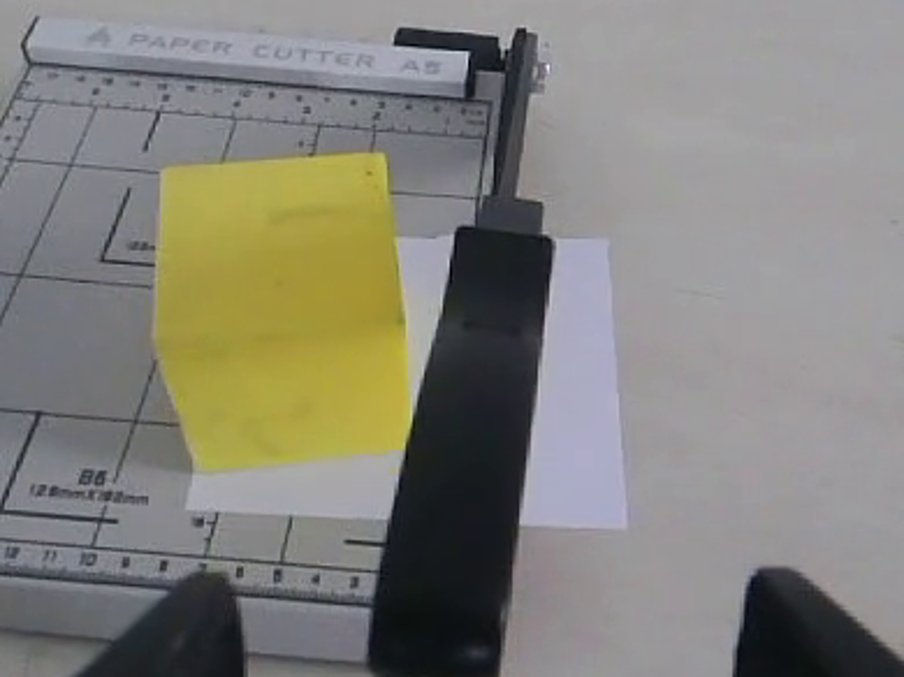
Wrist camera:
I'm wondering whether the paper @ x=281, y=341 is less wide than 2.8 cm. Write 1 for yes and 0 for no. 0
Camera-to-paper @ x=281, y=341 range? The camera is 27.8 cm from the paper @ x=281, y=341.
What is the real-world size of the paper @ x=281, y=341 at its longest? 8.3 cm or so.
